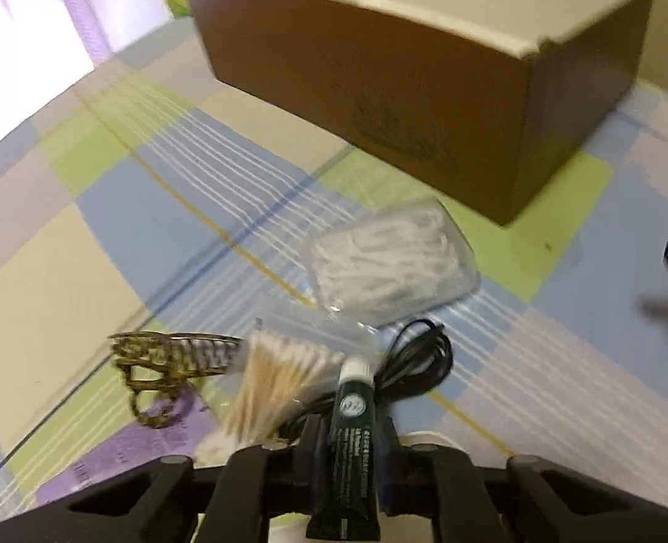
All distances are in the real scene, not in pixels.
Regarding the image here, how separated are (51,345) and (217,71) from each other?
0.303 m

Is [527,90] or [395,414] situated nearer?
[527,90]

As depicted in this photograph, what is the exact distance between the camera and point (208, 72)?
17.94 inches

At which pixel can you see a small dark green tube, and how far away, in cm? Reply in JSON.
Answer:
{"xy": [352, 422], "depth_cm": 14.0}

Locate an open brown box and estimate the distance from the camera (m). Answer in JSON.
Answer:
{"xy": [423, 75], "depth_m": 0.234}

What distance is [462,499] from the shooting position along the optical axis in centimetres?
7.4

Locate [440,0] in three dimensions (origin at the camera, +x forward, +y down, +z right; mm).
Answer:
(448, -308, 115)

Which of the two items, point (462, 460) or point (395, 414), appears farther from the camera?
point (395, 414)

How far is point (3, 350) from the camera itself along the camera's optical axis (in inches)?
10.98

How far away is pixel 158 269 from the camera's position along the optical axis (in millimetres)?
296

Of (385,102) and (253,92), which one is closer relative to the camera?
(385,102)

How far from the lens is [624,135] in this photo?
30.8 centimetres

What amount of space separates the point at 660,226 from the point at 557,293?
10.3cm

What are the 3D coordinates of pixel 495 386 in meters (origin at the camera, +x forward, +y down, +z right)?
(0.213, 0.056, 0.080)

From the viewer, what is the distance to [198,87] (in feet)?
1.442

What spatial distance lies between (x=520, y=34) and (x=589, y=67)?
0.702 feet

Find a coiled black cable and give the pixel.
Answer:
[417,367]

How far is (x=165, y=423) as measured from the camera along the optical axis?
0.218m

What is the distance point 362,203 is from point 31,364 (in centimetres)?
25.4

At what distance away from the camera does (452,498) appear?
75 mm
